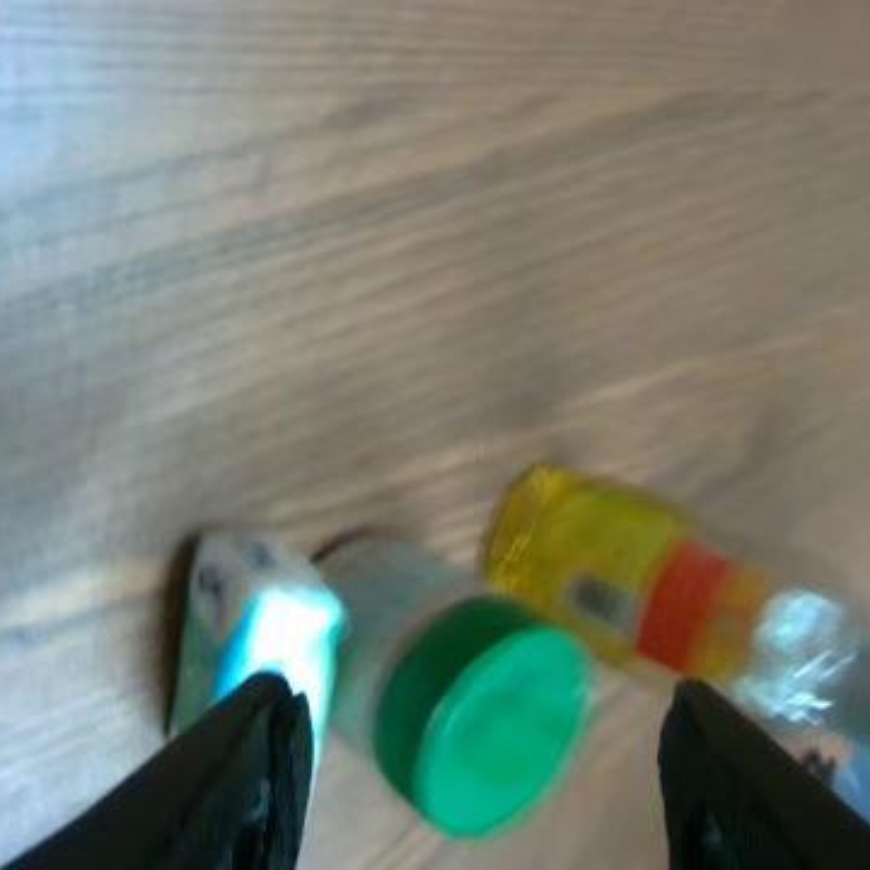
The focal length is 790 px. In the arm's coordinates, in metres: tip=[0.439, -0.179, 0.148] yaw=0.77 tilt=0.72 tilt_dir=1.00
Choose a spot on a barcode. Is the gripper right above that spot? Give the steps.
Barcode: at (605, 602)
Spot straight below the gripper: (91, 426)
Offset right in the image ≈ 0.143 m
Offset up in the image ≈ -0.078 m
Image right, in the arm's axes = (cos(yaw), sin(yaw)) = (cos(0.77), sin(0.77)) = (0.718, 0.696)
Image up, in the arm's axes = (-sin(yaw), cos(yaw)) = (-0.696, 0.718)
Move = offset right · image right + offset up · image up = 0.143 · (0.718, 0.696) + (-0.078) · (-0.696, 0.718) = (0.157, 0.044) m
Target = tip + move = (0.439, -0.179) + (0.157, 0.044) = (0.596, -0.135) m
Distance to move = √(0.157² + 0.044²) = 0.163 m
Lined up (within 0.02 m)? 0.163 ≥ 0.02, so no
